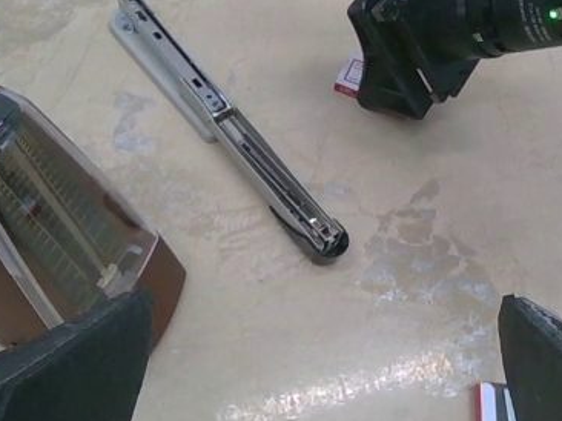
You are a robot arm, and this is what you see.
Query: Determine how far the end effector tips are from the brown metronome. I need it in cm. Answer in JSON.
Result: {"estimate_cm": 16.8}
